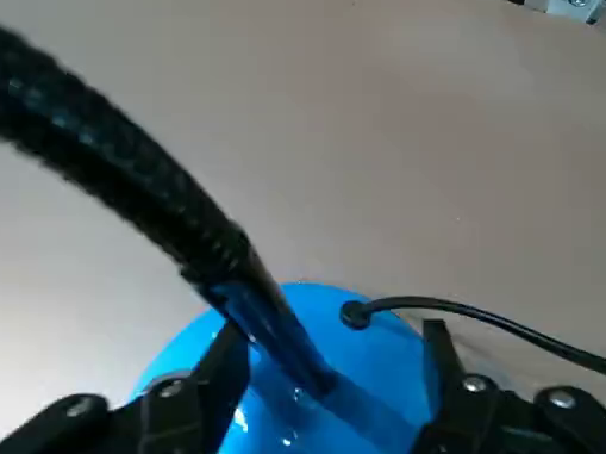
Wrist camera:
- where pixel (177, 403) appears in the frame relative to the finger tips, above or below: below
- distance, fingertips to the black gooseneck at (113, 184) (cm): 12
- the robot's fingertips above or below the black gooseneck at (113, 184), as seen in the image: below
